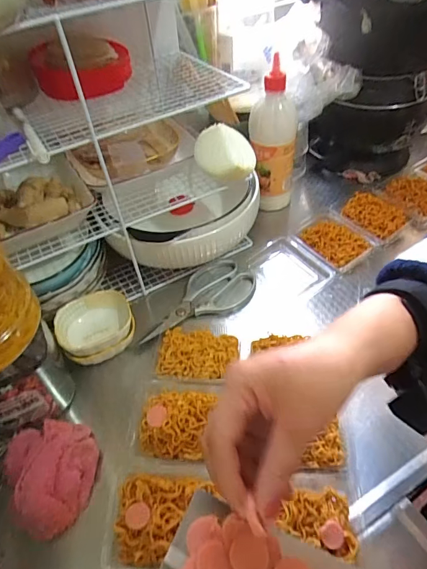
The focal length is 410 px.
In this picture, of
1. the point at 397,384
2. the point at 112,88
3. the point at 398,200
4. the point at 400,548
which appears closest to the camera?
the point at 397,384

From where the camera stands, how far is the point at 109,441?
649 millimetres

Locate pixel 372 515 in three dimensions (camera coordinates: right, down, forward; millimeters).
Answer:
(151, 219, 381)

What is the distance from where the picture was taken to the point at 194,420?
0.434m

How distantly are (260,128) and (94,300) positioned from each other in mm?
353

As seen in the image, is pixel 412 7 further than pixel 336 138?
No

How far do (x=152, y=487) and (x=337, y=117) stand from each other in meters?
0.664

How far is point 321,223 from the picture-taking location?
63.8 centimetres

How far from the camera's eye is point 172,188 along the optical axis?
57.6 cm

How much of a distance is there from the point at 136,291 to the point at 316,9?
1.571 feet

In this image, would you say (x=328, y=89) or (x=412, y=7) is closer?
(x=412, y=7)

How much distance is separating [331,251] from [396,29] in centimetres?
31.1

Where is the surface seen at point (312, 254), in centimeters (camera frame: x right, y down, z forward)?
(14.7, -4.4, 60.1)

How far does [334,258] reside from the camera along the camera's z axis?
23.17 inches

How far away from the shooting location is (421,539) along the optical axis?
1.214 feet

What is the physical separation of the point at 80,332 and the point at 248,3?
615 millimetres

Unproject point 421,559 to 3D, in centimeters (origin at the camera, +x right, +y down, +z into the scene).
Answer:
(20.6, 27.2, 39.6)

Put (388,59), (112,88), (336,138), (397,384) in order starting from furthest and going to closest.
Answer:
(336,138) → (388,59) → (112,88) → (397,384)

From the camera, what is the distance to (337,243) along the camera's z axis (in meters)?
0.604

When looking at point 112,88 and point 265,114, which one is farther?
point 265,114

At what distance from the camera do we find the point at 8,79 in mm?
478

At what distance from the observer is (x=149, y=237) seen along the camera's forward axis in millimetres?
528

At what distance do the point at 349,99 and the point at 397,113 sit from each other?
0.305ft
